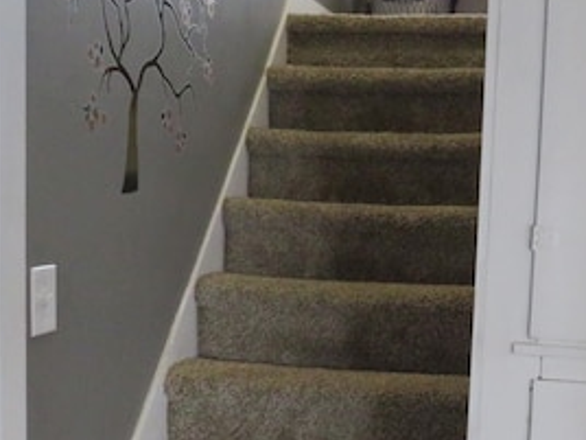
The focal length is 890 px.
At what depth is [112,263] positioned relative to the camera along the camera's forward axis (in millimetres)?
1883

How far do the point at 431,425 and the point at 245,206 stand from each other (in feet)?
2.77

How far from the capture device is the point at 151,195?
81.0 inches

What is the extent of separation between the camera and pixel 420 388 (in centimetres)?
201

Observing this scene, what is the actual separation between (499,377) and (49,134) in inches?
34.1

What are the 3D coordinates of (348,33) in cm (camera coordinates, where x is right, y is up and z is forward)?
(20, 62, 308)

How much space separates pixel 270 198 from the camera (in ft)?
8.79

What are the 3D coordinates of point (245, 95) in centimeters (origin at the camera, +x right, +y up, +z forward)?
(-12, 35, 267)

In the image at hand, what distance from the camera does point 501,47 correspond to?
1.40m

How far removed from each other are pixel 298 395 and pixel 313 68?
1183 mm

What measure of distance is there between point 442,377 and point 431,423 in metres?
0.15

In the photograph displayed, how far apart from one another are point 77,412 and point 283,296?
0.67 metres

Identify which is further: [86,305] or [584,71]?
[86,305]

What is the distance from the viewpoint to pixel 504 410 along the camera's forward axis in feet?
4.61

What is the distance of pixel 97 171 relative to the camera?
1.80 meters

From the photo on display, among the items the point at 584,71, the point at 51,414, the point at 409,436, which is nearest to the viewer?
the point at 584,71

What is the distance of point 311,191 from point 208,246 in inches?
15.3

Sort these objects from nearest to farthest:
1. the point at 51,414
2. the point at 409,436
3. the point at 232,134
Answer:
the point at 51,414 → the point at 409,436 → the point at 232,134

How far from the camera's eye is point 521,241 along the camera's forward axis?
1.39 m

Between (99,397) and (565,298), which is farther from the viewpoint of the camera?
(99,397)

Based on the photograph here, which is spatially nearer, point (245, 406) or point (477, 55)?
point (245, 406)

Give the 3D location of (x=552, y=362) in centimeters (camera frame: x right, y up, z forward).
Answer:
(42, -23, 138)

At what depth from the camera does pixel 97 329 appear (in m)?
1.83
